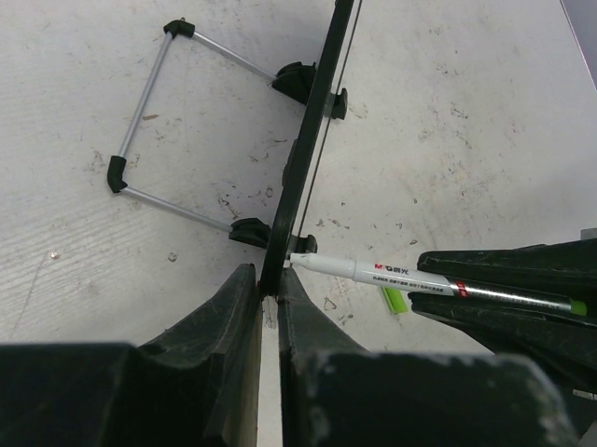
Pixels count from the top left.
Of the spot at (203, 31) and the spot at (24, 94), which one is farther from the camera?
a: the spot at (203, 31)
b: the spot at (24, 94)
a: the spot at (203, 31)
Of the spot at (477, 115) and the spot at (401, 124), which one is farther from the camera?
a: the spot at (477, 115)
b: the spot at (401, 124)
a: the spot at (477, 115)
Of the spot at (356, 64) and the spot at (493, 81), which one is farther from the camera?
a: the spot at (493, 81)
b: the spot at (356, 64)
a: the spot at (493, 81)
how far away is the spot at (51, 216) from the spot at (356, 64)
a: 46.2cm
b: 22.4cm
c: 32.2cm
c: 32.2cm
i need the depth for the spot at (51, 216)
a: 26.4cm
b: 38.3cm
a: 26.4cm
